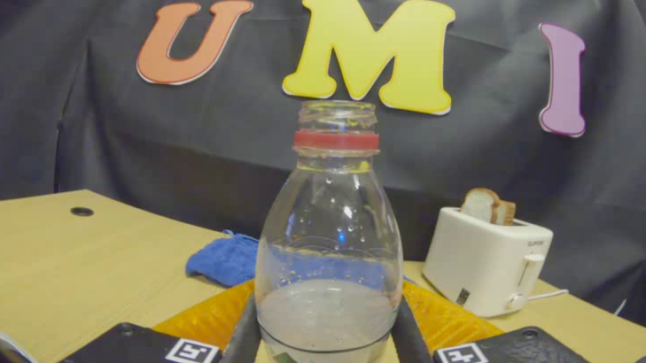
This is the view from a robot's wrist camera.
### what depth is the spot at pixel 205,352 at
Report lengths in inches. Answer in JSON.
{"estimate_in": 2.7}

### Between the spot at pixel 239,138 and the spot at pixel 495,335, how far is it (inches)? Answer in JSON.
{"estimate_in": 25.3}

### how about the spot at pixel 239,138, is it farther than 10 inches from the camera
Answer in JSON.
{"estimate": true}

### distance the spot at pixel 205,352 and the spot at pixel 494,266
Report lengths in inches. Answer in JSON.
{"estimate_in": 16.1}

